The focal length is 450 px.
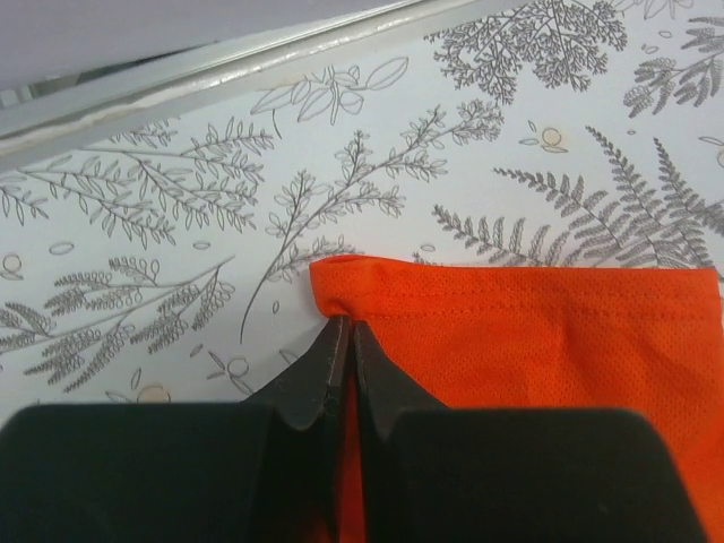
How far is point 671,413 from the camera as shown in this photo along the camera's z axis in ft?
0.473

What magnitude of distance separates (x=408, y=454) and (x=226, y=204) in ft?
0.459

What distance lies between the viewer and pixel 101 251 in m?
0.151

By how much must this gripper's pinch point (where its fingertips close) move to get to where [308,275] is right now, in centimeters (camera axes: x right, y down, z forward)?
(-1.4, -1.8, 0.6)

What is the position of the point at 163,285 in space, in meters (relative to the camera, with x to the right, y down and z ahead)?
(-0.065, 0.003, 0.151)

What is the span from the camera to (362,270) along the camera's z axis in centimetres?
15.0

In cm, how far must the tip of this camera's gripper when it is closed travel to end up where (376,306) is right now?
1.2

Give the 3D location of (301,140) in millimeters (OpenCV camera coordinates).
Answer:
(-19, -50, 163)

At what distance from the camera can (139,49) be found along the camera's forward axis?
164 millimetres

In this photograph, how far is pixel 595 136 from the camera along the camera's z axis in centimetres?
17.3

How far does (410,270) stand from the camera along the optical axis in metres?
0.154

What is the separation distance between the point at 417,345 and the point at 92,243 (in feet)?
0.384

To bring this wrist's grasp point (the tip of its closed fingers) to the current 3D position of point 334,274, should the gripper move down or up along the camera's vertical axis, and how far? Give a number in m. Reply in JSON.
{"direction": "up", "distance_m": 0.018}

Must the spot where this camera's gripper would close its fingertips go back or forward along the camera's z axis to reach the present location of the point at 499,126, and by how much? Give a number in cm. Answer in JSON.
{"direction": "forward", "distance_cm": 2.1}

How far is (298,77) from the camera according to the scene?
0.167 m

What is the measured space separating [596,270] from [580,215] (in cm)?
2.6

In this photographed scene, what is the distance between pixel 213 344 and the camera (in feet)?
0.490

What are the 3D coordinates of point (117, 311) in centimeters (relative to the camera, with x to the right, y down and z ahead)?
(-8.0, 1.2, 14.9)

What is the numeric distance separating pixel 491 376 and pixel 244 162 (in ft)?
0.376

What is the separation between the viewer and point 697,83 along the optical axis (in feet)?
0.591

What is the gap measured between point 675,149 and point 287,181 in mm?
154

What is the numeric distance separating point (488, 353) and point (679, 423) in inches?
2.57

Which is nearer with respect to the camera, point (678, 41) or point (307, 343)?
point (307, 343)

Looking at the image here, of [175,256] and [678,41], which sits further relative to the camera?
[678,41]
